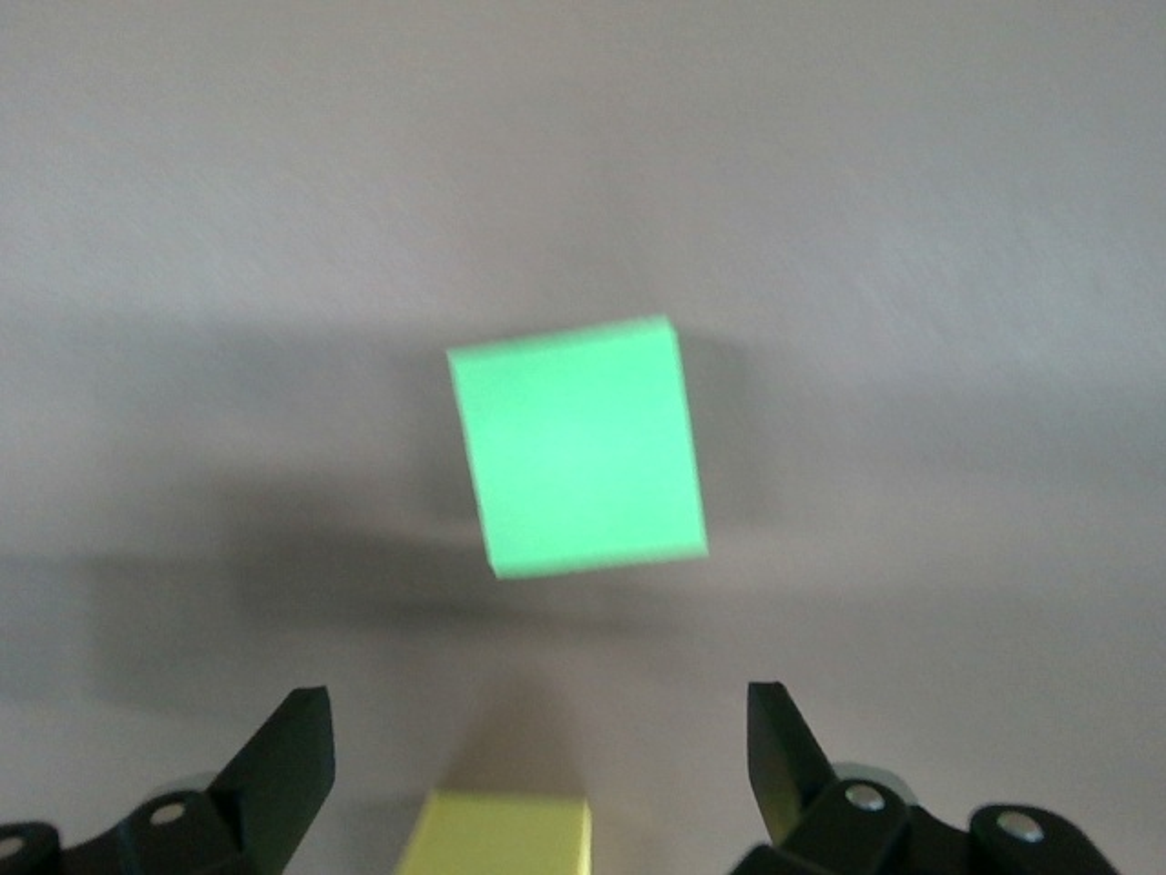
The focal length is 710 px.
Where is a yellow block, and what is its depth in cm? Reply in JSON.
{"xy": [540, 824], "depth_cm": 26.0}
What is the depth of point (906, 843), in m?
0.096
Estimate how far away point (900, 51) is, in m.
0.221
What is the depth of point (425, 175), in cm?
23.9
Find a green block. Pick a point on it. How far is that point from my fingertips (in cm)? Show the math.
Where the fingertips would meet: pixel (541, 697), depth ~ 16.4 cm
Green block: pixel (576, 429), depth ~ 18.6 cm
Forward = object depth - fingertip depth = 18.6 - 16.4 = 2.2 cm
Right of the fingertips ~ 0.8 cm
Down from the fingertips ~ -6.3 cm
Straight-line distance = sqrt(forward**2 + right**2 + down**2) = sqrt(2.2**2 + 0.8**2 + (-6.3)**2) = 6.7 cm
